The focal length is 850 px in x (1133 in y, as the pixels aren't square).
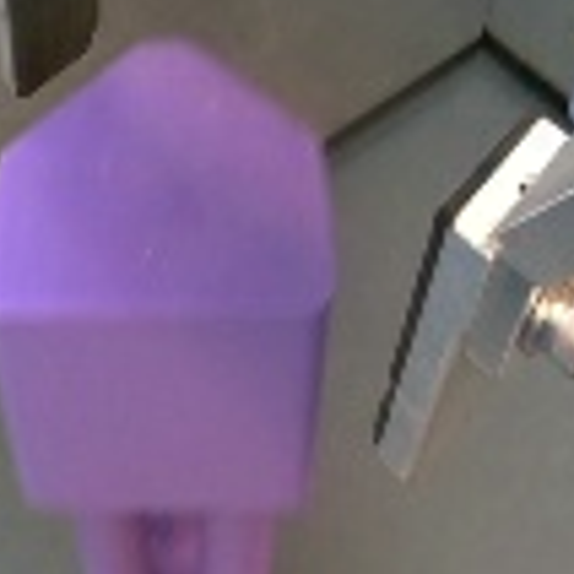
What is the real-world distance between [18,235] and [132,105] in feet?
0.09

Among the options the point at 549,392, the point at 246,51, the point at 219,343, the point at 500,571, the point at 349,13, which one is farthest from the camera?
the point at 349,13

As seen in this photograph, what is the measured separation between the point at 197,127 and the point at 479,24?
0.959ft

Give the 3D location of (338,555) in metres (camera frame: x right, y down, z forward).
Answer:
(0.016, 0.064, 0.269)

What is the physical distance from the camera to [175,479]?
143 mm

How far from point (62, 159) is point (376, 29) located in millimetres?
260

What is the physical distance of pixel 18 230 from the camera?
126 millimetres

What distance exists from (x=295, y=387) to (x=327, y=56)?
24.8cm

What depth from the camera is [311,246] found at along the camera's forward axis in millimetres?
128

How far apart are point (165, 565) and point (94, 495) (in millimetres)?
56

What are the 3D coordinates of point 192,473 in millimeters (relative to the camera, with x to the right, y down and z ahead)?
(-16, 24, 143)

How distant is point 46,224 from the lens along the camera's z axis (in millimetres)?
127

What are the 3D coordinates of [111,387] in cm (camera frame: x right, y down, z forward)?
(-2.7, 1.2, 12.8)

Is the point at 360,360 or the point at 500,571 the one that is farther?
the point at 360,360

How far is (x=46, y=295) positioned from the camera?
0.12 meters

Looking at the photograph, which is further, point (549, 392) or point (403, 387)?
point (549, 392)

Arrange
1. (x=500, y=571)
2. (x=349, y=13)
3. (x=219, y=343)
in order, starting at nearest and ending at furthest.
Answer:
(x=219, y=343) < (x=500, y=571) < (x=349, y=13)

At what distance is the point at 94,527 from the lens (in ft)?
0.54

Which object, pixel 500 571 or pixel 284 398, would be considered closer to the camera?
pixel 284 398

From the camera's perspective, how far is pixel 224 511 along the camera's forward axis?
0.16m

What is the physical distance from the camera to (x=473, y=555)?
273mm

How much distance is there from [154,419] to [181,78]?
4.5cm

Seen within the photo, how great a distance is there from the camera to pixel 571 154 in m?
0.11
